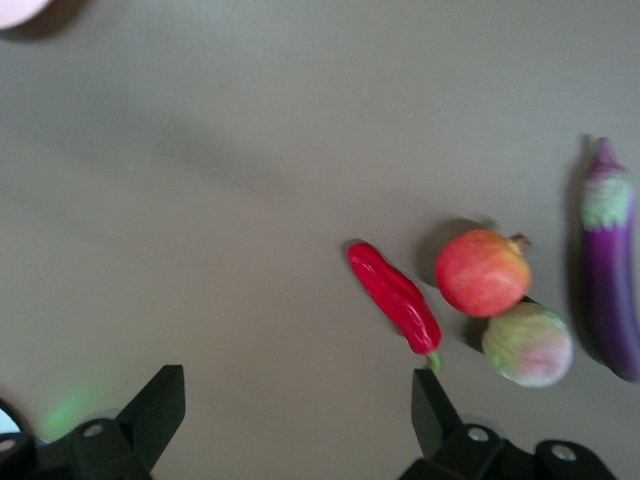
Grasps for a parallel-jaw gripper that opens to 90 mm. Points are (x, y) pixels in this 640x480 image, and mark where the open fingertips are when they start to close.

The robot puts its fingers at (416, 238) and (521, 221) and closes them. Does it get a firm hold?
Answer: No

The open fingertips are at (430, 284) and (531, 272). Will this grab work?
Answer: Yes

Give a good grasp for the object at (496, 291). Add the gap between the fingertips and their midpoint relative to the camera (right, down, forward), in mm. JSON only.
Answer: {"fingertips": [[429, 276], [531, 272]], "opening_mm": 90, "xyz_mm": [143, 28, 353]}

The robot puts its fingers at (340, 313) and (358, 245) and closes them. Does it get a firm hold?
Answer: No

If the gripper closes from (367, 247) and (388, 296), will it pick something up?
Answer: No

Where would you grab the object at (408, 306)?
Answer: [[387, 327], [412, 261]]

